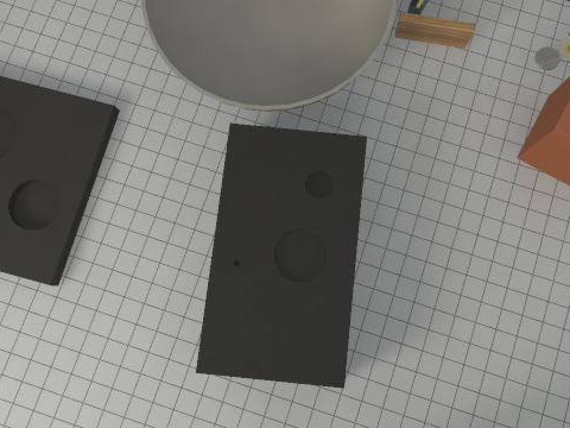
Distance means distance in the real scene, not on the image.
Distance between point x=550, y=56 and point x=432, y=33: 104 millimeters
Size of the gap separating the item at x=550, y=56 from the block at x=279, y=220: 169 millimeters
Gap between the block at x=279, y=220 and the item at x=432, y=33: 107 millimeters
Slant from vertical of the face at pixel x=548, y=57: 90 degrees
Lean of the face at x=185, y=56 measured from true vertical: 38 degrees
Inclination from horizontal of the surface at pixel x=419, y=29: 88 degrees
